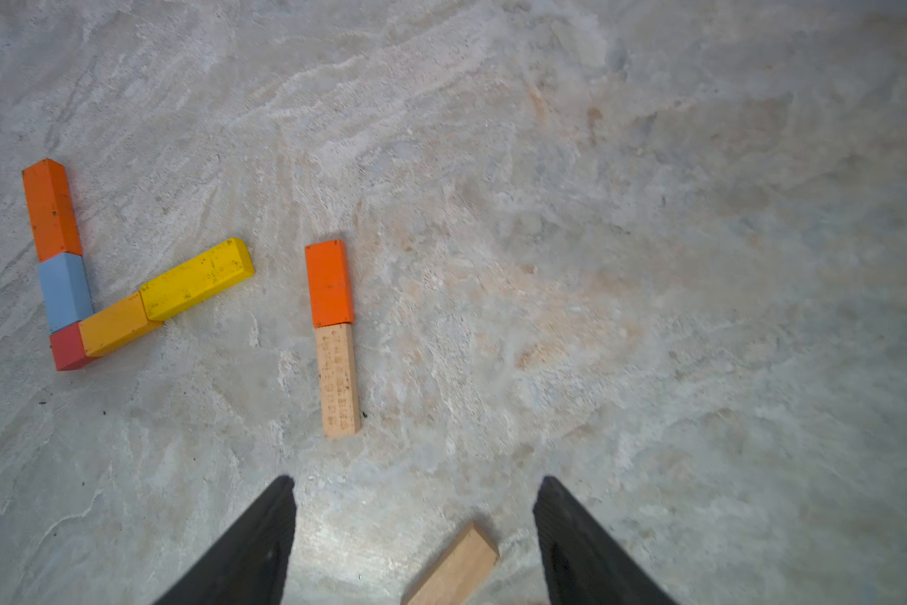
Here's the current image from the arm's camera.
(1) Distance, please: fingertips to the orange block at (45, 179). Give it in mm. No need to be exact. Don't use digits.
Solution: four hundred twenty-five millimetres
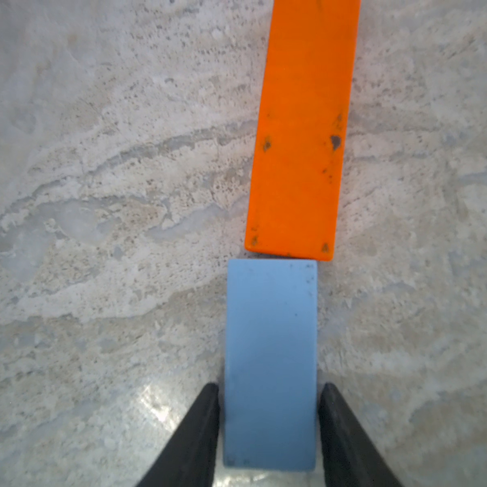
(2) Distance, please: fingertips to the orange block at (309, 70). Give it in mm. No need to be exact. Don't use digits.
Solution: one hundred four millimetres
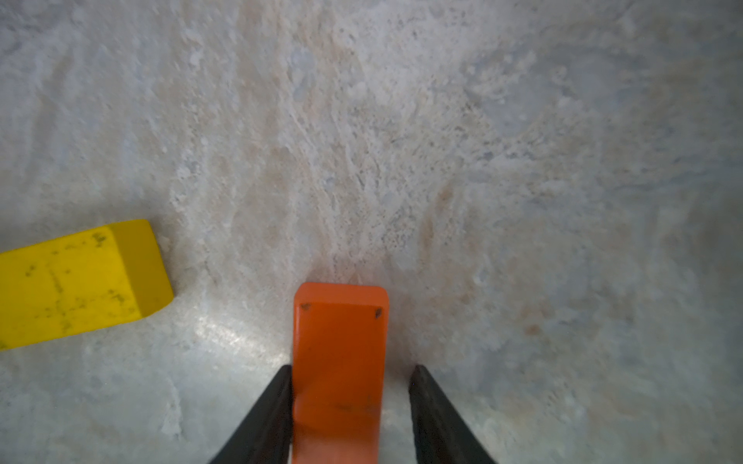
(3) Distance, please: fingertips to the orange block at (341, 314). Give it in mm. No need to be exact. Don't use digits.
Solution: thirty-three millimetres
